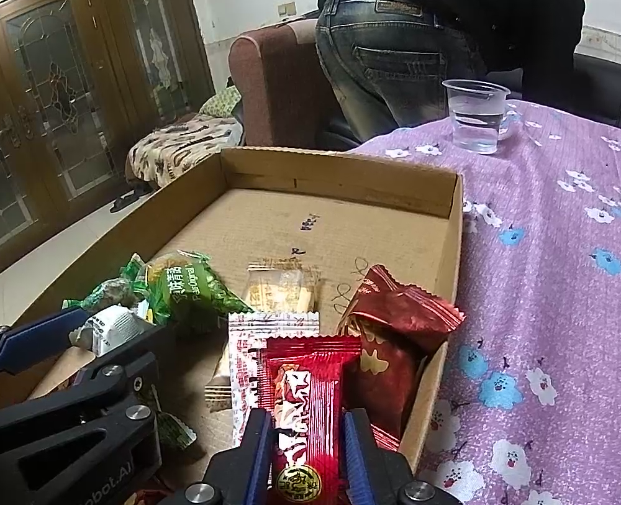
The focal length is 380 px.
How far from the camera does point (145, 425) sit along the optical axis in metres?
0.093

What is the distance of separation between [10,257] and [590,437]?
3033 millimetres

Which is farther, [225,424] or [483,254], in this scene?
[483,254]

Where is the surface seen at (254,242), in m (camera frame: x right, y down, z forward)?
(-0.038, -0.007, 0.257)

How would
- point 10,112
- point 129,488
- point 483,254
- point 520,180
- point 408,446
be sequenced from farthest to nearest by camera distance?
point 10,112 → point 520,180 → point 483,254 → point 408,446 → point 129,488

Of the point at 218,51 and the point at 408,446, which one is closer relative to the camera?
the point at 408,446

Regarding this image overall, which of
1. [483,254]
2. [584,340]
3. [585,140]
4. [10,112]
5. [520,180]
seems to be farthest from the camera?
[10,112]

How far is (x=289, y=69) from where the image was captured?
1191mm

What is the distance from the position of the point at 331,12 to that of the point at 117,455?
0.780 m

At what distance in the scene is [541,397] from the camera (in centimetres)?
13.4

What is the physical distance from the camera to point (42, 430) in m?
0.081

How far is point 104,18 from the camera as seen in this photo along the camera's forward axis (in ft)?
7.118

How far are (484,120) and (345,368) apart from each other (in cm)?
35.3

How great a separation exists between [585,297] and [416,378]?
13.7 cm

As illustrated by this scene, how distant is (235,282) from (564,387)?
0.187 metres

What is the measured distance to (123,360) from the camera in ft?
0.422

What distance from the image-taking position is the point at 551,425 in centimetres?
12.4

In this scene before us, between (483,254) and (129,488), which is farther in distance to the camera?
(483,254)

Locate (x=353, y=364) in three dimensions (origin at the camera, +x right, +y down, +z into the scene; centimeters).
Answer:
(1.5, 3.9, 13.1)

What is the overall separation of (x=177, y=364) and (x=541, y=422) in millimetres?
170

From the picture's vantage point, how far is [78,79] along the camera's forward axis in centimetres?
221.3

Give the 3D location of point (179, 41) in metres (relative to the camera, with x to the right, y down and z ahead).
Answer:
(-1.054, -1.804, 2.708)

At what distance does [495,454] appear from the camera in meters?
0.115
